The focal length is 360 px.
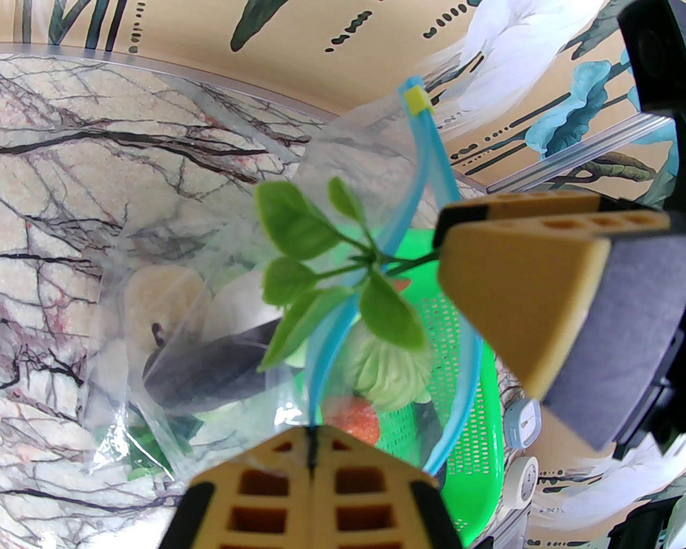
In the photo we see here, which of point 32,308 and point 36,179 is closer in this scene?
point 32,308

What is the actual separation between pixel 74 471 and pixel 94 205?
0.226 metres

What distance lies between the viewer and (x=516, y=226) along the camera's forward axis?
0.070m

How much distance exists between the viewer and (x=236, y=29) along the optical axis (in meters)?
0.335

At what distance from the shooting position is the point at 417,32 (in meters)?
0.352

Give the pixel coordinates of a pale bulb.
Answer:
(156, 301)

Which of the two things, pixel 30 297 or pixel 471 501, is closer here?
pixel 30 297

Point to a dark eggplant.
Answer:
(213,364)

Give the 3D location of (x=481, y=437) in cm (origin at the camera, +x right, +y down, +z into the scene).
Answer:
(20.6, 21.1, 35.8)

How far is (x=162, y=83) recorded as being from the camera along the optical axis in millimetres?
336

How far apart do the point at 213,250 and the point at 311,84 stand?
0.898 feet

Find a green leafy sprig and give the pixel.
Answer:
[332,267]

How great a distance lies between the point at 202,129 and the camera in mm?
352

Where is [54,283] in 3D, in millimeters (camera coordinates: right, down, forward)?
(-206, 16, 230)

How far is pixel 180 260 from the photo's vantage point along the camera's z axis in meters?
0.301

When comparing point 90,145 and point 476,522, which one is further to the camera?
point 476,522

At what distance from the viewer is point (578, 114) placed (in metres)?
0.474

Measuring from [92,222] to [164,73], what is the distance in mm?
205

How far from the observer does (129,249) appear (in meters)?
0.276

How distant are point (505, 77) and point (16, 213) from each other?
0.621m
